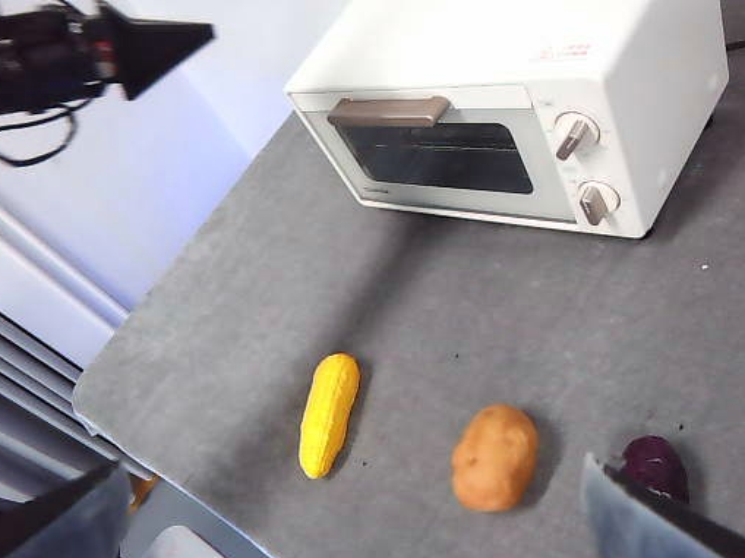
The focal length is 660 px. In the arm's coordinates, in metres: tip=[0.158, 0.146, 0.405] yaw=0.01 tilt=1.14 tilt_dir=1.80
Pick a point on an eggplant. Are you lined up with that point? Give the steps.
Eggplant: pixel (654, 466)
Going straight down, the gripper lands: below the picture
Error right in the picture: about 0.067 m
Error up in the picture: about 0.176 m
Picture right, in the arm's axes = (cos(yaw), sin(yaw)) = (cos(0.01), sin(0.01)) = (1.000, 0.010)
Picture up, in the arm's axes = (-sin(yaw), cos(yaw)) = (-0.010, 1.000)
Move = error right * picture right + error up * picture up = 0.067 * (1.000, 0.010) + 0.176 * (-0.010, 1.000) = (0.065, 0.177) m
New position = tip + move = (0.158, 0.146) + (0.065, 0.177) = (0.223, 0.323) m
Distance to move = sqrt(0.065^2 + 0.177^2) = 0.189 m
Lined up (within 0.02 m)? 0.189 >= 0.02, so no
